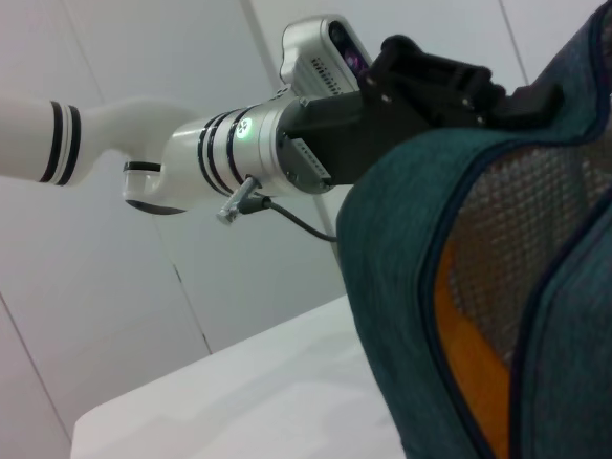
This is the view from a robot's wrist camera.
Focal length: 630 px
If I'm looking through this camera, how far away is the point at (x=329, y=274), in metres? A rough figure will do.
1.57 m
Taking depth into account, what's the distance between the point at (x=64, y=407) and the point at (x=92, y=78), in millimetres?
764 mm
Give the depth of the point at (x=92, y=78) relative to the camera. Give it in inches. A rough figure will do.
56 in
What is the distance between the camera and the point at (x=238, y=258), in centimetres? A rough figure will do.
153 cm
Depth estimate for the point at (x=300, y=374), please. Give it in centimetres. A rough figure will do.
61 cm
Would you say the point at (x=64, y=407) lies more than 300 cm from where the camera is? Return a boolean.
False
